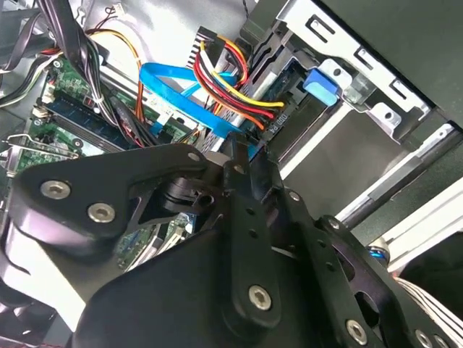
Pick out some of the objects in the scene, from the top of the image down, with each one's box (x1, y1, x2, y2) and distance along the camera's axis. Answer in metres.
- black wire bundle: [38, 0, 156, 147], 0.199 m
- black wire bundle: [0, 57, 48, 105], 0.271 m
- green motherboard: [10, 59, 186, 270], 0.310 m
- blue plastic latch: [303, 69, 338, 107], 0.132 m
- black RAM module: [43, 92, 136, 152], 0.279 m
- black wire bundle: [110, 96, 161, 146], 0.246 m
- blue plastic latch: [150, 122, 163, 135], 0.259 m

